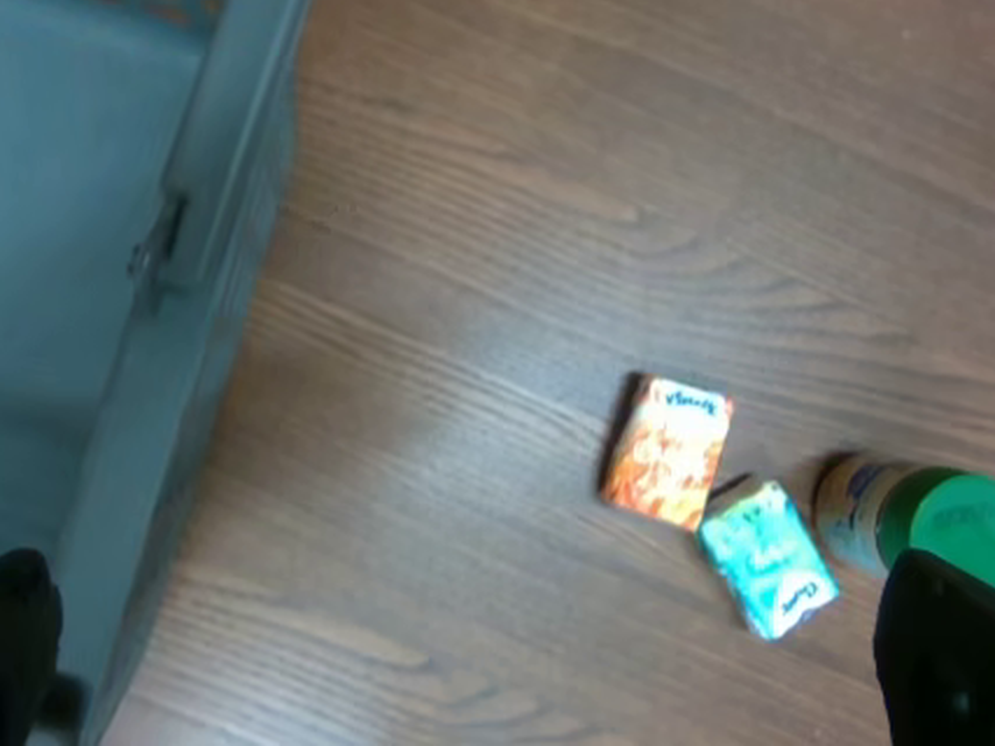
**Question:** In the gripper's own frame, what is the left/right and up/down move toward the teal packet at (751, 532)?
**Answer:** right: 175 mm; down: 209 mm

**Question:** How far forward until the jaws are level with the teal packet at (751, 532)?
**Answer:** around 251 mm

